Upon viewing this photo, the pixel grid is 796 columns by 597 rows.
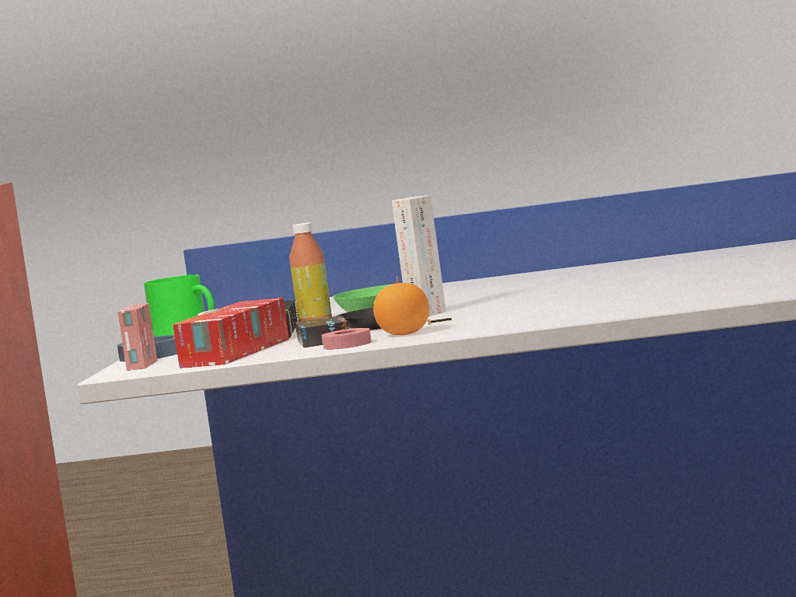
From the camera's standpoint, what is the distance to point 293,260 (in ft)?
10.89

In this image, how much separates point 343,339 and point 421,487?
2.784 ft

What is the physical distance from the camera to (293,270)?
332.4 centimetres

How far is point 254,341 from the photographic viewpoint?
308.4cm

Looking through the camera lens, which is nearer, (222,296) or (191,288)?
(191,288)

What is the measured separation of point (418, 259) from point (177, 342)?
1.406 feet

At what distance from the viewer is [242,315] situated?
120.32 inches

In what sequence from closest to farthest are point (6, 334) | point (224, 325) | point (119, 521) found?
1. point (224, 325)
2. point (6, 334)
3. point (119, 521)

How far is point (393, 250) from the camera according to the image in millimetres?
3735

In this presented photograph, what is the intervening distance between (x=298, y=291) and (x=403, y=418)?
0.53 metres

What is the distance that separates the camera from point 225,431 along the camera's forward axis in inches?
150.10

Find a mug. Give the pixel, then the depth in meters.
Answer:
(175, 301), 3.339 meters

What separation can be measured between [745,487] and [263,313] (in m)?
1.05

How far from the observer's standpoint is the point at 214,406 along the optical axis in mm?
3809

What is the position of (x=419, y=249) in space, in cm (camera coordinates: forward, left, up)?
(323.4, -3.3, 7.5)

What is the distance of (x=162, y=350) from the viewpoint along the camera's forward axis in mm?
3181

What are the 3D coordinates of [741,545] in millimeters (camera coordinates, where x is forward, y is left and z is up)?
(3721, -610, -438)

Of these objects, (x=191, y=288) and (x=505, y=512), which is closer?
(x=191, y=288)
